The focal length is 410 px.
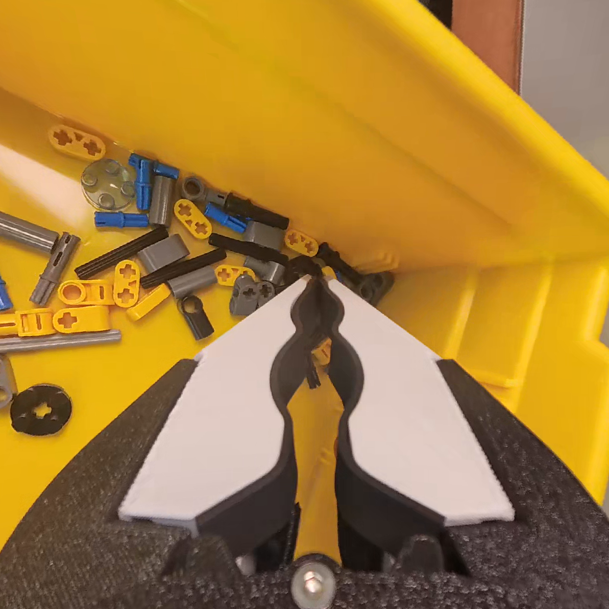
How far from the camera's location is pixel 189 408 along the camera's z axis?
0.270ft

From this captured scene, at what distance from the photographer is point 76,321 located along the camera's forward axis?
0.132 meters

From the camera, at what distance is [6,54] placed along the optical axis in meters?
0.111

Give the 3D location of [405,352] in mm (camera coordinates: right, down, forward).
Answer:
(24, 12, 97)

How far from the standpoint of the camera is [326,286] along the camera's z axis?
12.5 cm

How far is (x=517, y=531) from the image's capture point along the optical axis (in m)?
0.059

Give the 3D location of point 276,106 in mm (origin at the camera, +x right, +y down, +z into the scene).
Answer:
(-6, -45, 97)

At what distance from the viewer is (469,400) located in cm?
8.3

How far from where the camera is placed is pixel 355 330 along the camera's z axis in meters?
0.105

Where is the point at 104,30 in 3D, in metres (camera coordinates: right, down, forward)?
(-0.042, -0.057, 0.091)

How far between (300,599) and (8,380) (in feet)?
0.366

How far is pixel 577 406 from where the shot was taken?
4.14 inches

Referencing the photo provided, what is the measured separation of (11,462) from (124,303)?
5.9cm

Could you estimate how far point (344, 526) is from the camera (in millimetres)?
152
